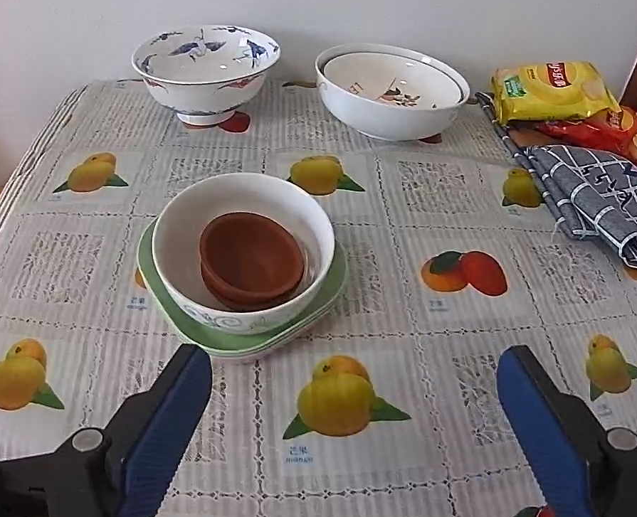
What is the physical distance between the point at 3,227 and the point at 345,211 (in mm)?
353

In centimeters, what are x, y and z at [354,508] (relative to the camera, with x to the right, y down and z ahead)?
(1.9, 15.8, 24.2)

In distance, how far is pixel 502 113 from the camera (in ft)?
1.771

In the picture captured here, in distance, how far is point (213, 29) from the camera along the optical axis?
522mm

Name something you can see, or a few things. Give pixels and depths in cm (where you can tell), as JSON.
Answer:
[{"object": "worktop", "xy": [433, 460], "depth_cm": 26.7}, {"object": "small brown clay bowl", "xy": [252, 250], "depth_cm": 30.1}, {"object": "white ceramic bowl", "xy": [177, 261], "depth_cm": 28.4}, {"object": "blue-and-white crane-pattern footed bowl", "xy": [206, 76]}, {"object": "pale green square plate", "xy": [337, 282]}]

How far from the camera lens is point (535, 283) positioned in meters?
0.381

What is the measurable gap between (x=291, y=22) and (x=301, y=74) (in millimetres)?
83

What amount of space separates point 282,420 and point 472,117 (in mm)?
504

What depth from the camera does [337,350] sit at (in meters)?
0.322

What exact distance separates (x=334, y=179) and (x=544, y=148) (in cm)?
26.2

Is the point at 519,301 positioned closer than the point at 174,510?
No

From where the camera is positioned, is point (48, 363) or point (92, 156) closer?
point (48, 363)

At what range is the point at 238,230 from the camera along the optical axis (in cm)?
30.1

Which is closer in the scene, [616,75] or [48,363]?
[48,363]

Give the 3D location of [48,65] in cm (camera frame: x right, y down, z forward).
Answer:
(-42.3, -28.5, 53.1)

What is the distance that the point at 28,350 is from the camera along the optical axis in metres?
0.285

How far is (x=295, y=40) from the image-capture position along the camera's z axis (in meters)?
0.568

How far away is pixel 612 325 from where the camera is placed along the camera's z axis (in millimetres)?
353
